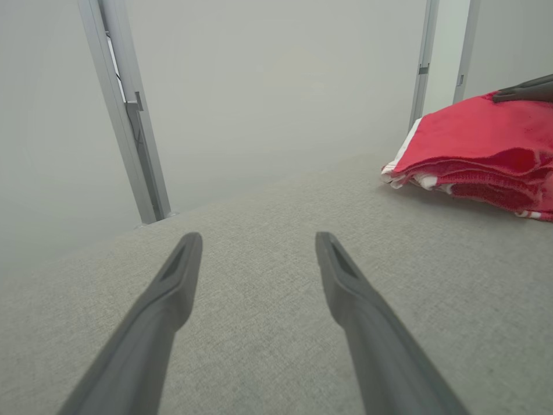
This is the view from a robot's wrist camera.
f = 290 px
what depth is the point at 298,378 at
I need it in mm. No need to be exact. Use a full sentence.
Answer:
From the viewpoint of this photo, the point at 298,378 is 144 mm away.
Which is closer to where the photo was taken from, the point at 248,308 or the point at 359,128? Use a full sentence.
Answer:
Out of the point at 248,308 and the point at 359,128, closest to the camera is the point at 248,308.
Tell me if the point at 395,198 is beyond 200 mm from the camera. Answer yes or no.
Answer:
Yes
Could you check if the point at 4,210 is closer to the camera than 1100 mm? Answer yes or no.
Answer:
Yes
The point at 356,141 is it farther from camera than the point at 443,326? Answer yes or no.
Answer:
Yes
